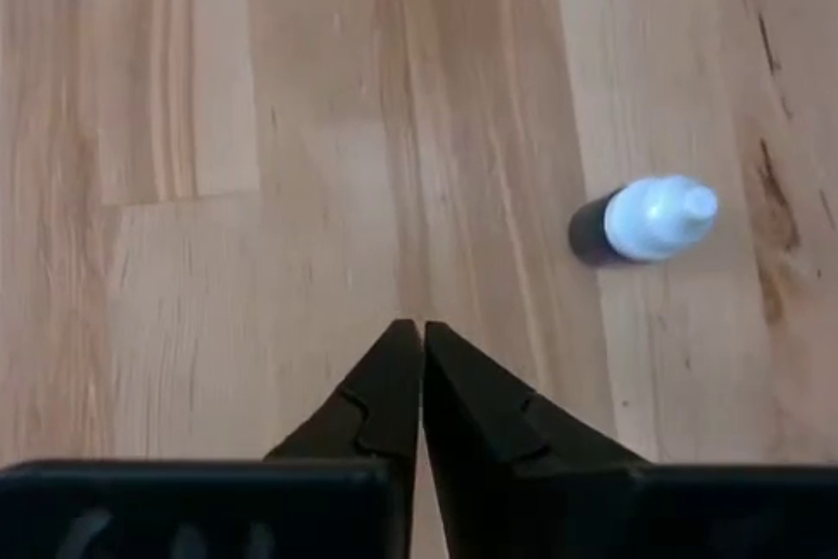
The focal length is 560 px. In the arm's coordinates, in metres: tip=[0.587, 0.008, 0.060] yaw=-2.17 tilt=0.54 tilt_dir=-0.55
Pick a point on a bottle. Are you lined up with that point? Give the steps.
Bottle: pixel (635, 228)
Where the gripper would land: (419, 353)
Error right in the picture ≈ 0.044 m
Error up in the picture ≈ 0.025 m
Picture right, in the arm's axes = (cos(yaw), sin(yaw)) = (cos(-2.17), sin(-2.17)) = (-0.564, -0.826)
Picture up, in the arm's axes = (-sin(yaw), cos(yaw)) = (0.826, -0.564)
Move = error right * picture right + error up * picture up = 0.044 * (-0.564, -0.826) + 0.025 * (0.826, -0.564) = (-0.004, -0.050) m
Goal = tip + move = (0.587, 0.008) + (-0.004, -0.050) = (0.583, -0.042) m
Distance to move = sqrt((-0.004)^2 + (-0.050)^2) = 0.050 m
Lined up (within 0.02 m)? 0.050 >= 0.02, so no
